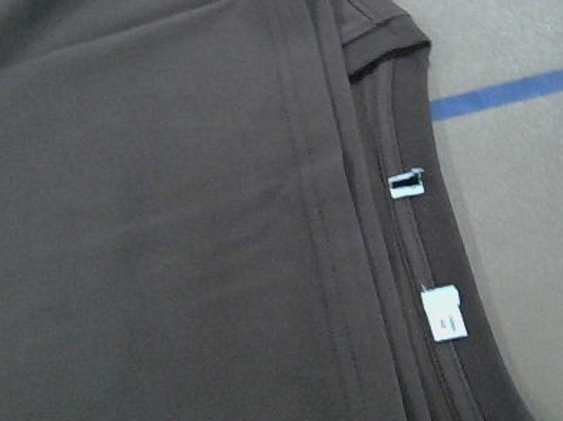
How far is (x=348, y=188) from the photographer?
0.27 meters

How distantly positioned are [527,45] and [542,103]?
1.13 inches

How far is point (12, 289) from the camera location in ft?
0.97

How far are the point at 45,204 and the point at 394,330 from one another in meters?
0.17

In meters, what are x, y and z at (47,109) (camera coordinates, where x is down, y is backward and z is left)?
(-0.048, -0.328, 0.112)

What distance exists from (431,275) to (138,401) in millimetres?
124

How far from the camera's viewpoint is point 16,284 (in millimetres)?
296

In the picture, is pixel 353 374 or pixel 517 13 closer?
pixel 353 374

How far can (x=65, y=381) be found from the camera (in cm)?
27.2

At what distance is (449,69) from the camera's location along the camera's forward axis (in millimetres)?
279

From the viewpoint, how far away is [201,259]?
27.5 cm

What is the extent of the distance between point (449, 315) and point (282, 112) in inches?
4.53

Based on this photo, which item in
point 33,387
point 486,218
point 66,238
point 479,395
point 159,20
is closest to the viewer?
point 479,395

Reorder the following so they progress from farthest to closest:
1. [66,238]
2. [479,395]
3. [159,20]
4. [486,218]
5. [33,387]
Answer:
1. [159,20]
2. [66,238]
3. [33,387]
4. [486,218]
5. [479,395]

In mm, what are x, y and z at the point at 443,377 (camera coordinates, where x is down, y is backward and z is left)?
(59, -230, -57)

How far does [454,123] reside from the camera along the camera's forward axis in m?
0.27

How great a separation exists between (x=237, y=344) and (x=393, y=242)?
0.07m

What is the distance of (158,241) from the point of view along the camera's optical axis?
28.4 centimetres

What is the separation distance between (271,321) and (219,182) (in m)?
0.07

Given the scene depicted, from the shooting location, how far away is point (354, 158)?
273mm

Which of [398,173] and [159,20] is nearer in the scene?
[398,173]

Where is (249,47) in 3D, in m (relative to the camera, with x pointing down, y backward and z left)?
(-0.075, -0.311, 0.014)

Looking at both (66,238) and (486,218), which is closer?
(486,218)
